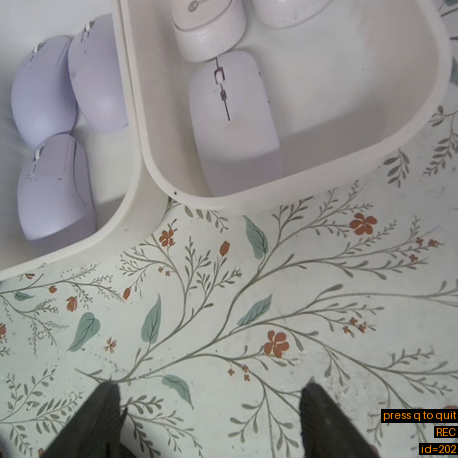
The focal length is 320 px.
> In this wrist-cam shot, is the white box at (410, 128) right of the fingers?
Yes.
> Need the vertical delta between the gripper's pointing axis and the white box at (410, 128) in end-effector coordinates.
Up: 5.9 cm.
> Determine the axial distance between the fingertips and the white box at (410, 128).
~8.6 cm.
